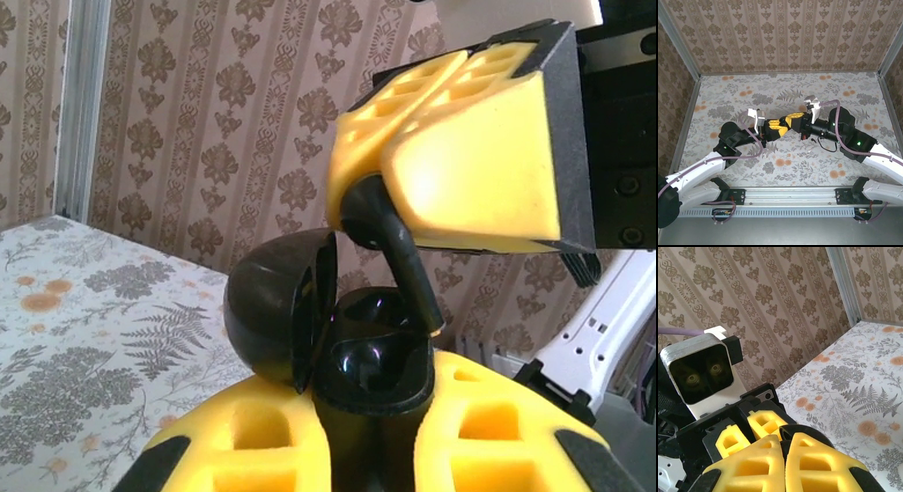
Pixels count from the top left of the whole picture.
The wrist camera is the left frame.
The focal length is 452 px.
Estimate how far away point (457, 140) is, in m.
0.08
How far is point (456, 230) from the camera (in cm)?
8.6
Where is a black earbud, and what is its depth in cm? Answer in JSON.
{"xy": [393, 252], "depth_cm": 8.2}
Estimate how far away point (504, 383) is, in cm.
7.5
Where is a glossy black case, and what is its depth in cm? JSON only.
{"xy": [364, 367], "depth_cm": 8.0}
